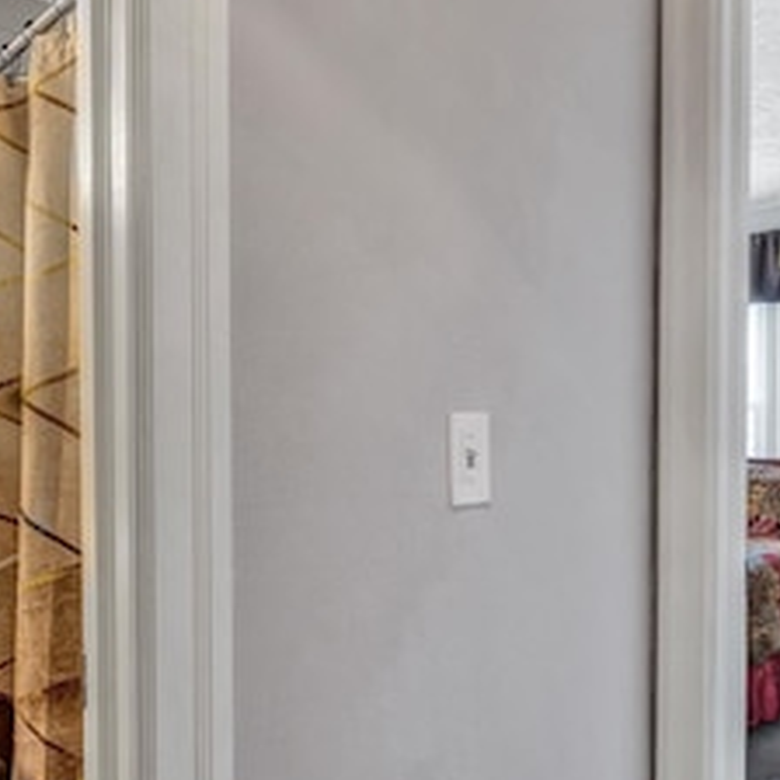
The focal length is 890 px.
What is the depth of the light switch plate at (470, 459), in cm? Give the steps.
Opposite edges: (469, 411), (471, 507)
Actual size ≈ 13.2 cm
Size in the image = sqrt((471 - 469)^2 + (507 - 411)^2) = 96 px
Distance = focal length * actual size / size in the image = 890 * 13.2 / 96 = 122.4 cm
